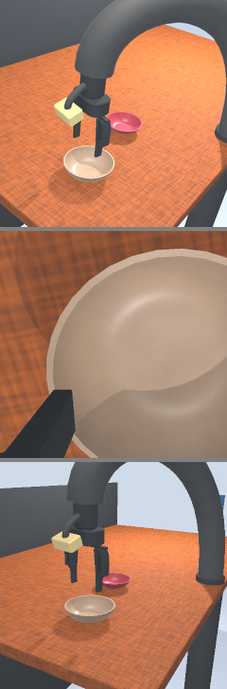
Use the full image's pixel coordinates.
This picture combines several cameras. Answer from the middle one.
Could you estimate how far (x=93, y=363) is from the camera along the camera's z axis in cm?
18.9

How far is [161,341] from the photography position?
0.188m

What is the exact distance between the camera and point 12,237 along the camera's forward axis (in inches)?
7.17

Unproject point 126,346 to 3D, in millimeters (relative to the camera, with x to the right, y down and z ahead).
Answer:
(7, 1, 191)

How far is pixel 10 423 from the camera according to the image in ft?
0.712

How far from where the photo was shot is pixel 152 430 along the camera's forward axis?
0.650 feet

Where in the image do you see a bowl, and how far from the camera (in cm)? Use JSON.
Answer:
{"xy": [176, 365], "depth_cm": 19.1}

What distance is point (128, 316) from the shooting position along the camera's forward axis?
0.184 metres

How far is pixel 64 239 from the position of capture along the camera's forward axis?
0.180 meters

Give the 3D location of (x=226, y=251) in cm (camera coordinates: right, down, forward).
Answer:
(5.6, -4.7, 17.3)

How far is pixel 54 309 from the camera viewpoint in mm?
192

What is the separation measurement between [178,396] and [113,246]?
88 mm

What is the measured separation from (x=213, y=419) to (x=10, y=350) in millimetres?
119
